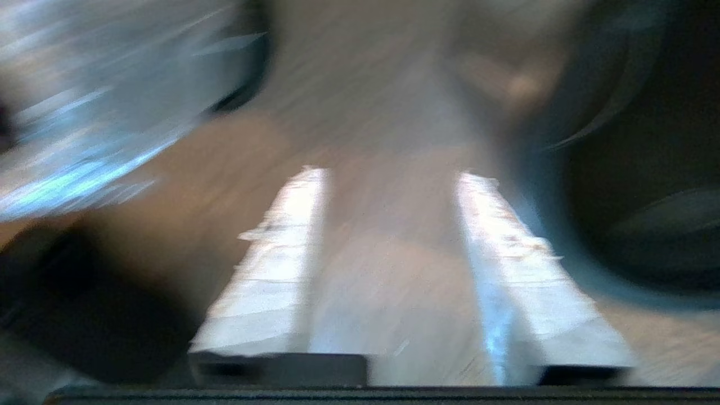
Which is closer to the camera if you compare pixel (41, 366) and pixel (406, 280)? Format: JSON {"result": "pixel (41, 366)"}
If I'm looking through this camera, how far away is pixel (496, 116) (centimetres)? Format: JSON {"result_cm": 47.9}
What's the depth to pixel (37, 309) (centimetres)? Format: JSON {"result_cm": 46.0}
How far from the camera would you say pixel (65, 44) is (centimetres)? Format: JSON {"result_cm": 17.7}
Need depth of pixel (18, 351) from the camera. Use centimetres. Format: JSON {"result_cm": 42.8}
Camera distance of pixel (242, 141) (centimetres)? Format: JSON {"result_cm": 53.8}
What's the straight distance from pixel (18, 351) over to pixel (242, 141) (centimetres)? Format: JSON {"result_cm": 37.1}
